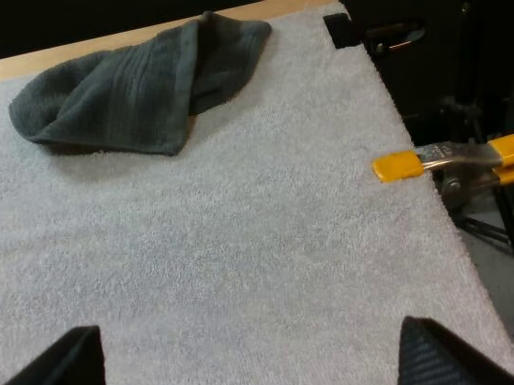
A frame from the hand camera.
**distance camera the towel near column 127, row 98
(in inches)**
20.7 inches

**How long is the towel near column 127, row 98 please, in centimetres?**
24.6 centimetres

